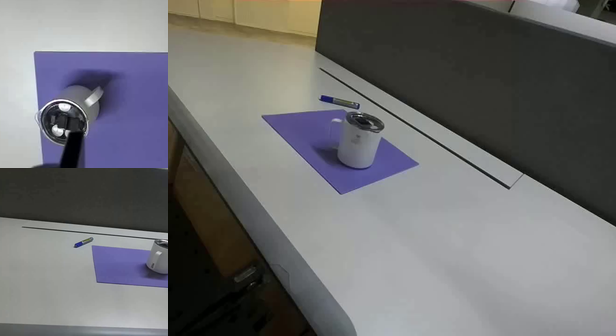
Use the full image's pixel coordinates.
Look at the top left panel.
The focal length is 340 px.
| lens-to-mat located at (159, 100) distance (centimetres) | 62.8 |
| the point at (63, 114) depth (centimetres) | 58.2 |
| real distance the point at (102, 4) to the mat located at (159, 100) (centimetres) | 20.2 |
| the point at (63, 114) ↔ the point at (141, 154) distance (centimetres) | 19.1 |
